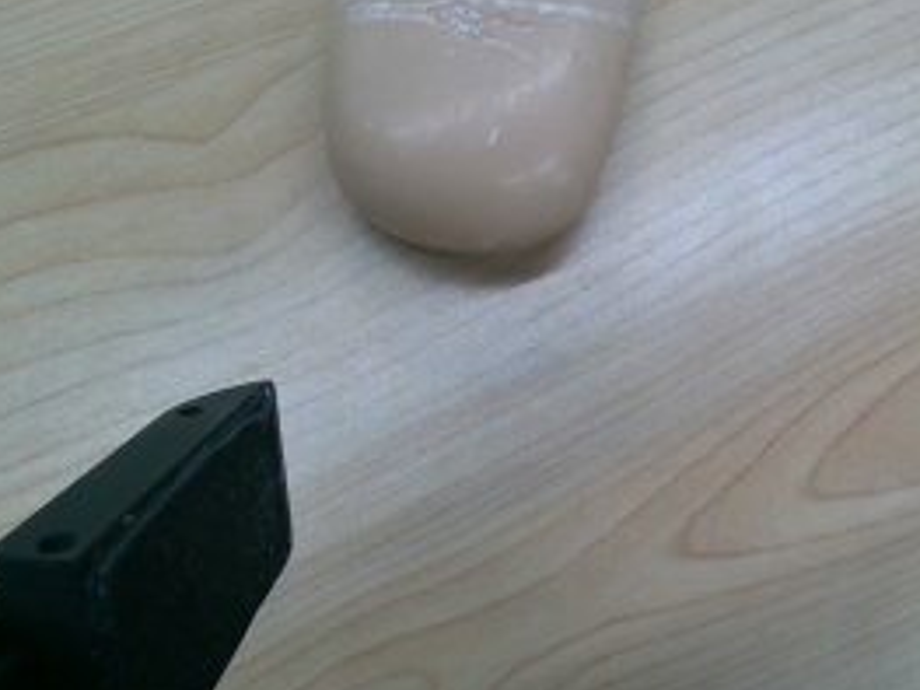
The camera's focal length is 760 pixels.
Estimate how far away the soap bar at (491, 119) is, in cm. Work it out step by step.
Real span ~ 5.3 cm
Opposite edges: (327, 119), (617, 119)
Span in pixels = 617 - 327 = 290 px
Distance = focal length * real span / span in pixels = 760 * 5.3 / 290 = 13.9 cm
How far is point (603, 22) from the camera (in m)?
0.138
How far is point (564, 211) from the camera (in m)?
0.140
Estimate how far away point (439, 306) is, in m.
0.153
